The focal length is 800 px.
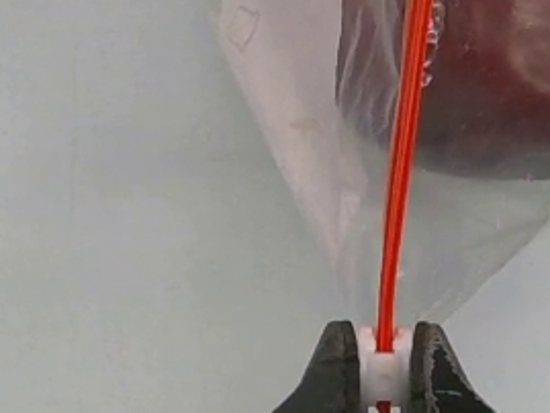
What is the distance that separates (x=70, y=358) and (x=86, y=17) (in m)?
0.160

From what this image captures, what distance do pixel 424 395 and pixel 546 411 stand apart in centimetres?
23.7

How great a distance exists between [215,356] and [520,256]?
143 millimetres

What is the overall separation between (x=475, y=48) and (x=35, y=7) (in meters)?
0.288

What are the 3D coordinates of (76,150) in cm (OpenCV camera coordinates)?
(-9.1, -2.6, 39.1)

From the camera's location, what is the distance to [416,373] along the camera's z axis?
118mm

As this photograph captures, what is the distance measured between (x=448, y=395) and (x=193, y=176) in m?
0.275

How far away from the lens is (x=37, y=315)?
396mm

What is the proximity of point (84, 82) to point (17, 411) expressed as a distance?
160 mm

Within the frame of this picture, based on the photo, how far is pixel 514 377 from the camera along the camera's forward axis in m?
0.319

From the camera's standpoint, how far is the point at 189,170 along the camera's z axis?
1.214ft

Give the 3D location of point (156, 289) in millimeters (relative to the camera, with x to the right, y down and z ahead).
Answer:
(-53, 38, 374)

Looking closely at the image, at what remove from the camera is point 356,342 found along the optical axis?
132 mm

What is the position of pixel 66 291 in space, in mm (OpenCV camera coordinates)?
(-96, 40, 390)

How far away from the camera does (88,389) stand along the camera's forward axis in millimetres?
385

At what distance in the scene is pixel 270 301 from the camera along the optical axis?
355 millimetres

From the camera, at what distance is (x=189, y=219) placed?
369mm

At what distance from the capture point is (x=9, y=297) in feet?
1.317
